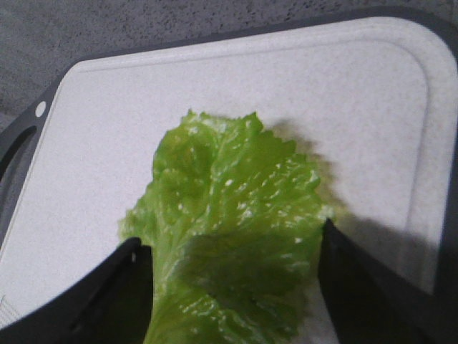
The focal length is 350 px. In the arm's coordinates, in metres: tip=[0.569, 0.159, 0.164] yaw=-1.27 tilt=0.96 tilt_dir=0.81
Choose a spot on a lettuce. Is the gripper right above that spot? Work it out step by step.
Lettuce: at (230, 214)
Spot straight below the gripper: (251, 264)
Error right in the picture ≈ -0.008 m
Error up in the picture ≈ 0.019 m
Picture right, in the arm's axes = (cos(yaw), sin(yaw)) = (cos(-1.27), sin(-1.27)) = (0.296, -0.955)
Picture up, in the arm's axes = (-sin(yaw), cos(yaw)) = (0.955, 0.296)
Move = error right × picture right + error up × picture up = -0.008 × (0.296, -0.955) + 0.019 × (0.955, 0.296) = (0.016, 0.013) m
Goal = tip + move = (0.569, 0.159) + (0.016, 0.013) = (0.585, 0.172) m
Distance to move = √(0.016² + 0.013²) = 0.021 m
Lined up (within 0.02 m)? 0.021 ≥ 0.02, so no
